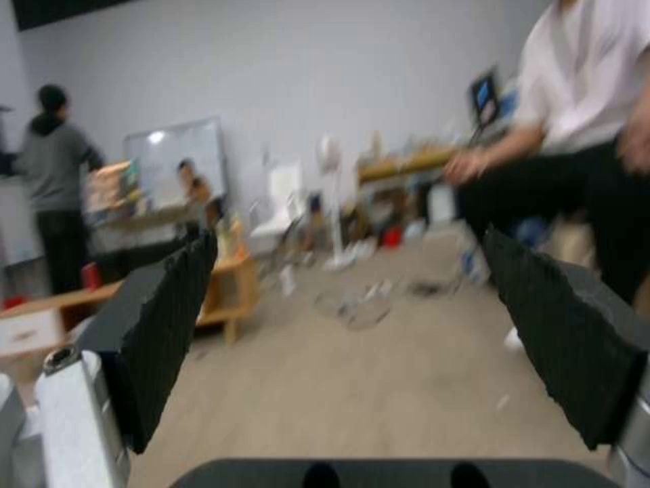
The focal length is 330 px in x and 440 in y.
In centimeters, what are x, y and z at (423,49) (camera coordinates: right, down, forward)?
(131.8, -192.6, 453.9)

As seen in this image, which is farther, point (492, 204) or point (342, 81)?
point (342, 81)

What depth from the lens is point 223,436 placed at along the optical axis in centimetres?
124.5

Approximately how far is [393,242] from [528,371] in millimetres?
2412

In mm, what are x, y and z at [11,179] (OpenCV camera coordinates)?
(-3578, -481, 3748)

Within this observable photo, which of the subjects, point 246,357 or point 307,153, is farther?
point 307,153

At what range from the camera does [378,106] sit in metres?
4.63

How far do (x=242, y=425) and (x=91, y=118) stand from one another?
5.12m

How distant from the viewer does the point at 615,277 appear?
842 mm

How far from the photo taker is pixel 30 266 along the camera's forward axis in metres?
3.63

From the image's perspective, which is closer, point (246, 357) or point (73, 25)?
point (246, 357)

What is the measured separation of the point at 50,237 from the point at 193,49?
2.97 m

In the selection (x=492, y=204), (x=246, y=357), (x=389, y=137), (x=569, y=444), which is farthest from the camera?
(x=389, y=137)

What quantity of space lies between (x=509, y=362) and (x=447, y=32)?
412.0cm

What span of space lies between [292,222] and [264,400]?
83.22 inches

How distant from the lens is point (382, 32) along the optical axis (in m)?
4.57

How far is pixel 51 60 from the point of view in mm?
4796

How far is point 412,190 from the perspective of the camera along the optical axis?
4.40 meters

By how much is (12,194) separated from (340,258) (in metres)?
3.76

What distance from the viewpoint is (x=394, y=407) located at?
120.8cm

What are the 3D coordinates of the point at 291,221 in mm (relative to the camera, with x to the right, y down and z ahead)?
(-368, -126, 3432)

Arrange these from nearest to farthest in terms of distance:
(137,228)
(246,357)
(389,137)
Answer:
1. (246,357)
2. (137,228)
3. (389,137)

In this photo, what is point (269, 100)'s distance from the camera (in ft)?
15.64
